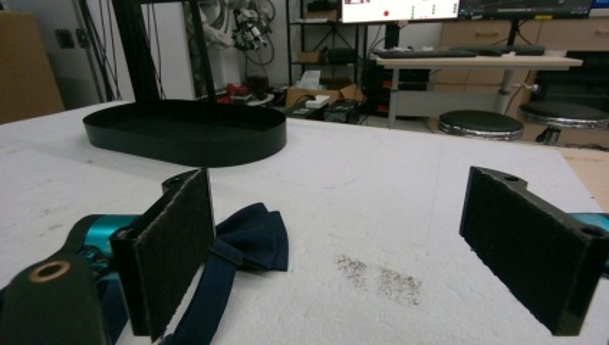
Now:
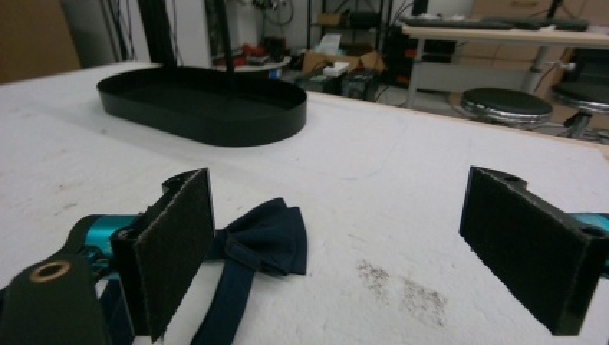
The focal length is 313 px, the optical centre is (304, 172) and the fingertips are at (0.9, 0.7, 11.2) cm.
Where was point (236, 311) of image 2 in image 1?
[219, 302]
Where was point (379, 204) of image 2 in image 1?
[357, 207]
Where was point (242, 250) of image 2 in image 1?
[225, 246]
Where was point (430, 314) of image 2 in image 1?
[405, 295]
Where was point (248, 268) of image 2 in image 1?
[231, 263]
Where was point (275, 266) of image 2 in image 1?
[257, 263]
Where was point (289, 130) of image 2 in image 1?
[270, 149]
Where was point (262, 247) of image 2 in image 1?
[245, 247]
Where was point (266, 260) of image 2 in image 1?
[248, 258]
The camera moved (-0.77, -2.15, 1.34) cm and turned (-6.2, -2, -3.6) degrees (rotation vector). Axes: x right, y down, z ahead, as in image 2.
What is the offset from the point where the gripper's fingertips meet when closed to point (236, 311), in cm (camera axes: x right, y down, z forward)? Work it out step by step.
Same point in image 1: (219, 302)
Lens distortion: small
Without the rotation = (219, 302) rotated by (6.2, 2, 3.6) degrees = (227, 258)
Disparity in y = 258 - 311 = -53 px
Pixels from centre = 258 - 172 = 86 px
Depth = (focal length × move down - pixels from centre × move ahead) / disparity = (313 × (-2.15) - 86 × 1.34) / (-53) = (-672.95 - 115.24) / (-53) = -788.19 / (-53) = 14.9 cm
Right of the camera = (x - centre x) × depth / focal length = (236 - 304) × 14.9 / 313 = -3.2 cm
Down from the camera = (y - centre y) × depth / focal length = (311 - 172) × 14.9 / 313 = 6.6 cm
From the fingertips = (right, down, depth) - fingertips = (-3.2, 6.6, 14.9) - (0.9, 0.7, 11.2) = (-4.1, 5.9, 3.7) cm
Is that point where the fingertips would close? no
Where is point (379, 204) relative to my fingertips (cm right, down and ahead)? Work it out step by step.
Same point in image 1: (357, 207)
Lens distortion: small
Without the rotation = (357, 207) rotated by (6.2, 2, 3.6) degrees = (367, 177)
Disparity in y = 177 - 204 = -27 px
Pixels from centre = 177 - 172 = 5 px
Depth = (focal length × move down - pixels from centre × move ahead) / disparity = (313 × (-2.15) - 5 × 1.34) / (-27) = (-672.95 - 6.7) / (-27) = -679.65 / (-27) = 25.2 cm
Right of the camera = (x - centre x) × depth / focal length = (379 - 304) × 25.2 / 313 = 6.0 cm
Down from the camera = (y - centre y) × depth / focal length = (204 - 172) × 25.2 / 313 = 2.6 cm
From the fingertips = (right, down, depth) - fingertips = (6.0, 2.6, 25.2) - (0.9, 0.7, 11.2) = (5.1, 1.9, 14.0) cm
Is that point where the fingertips would close? no
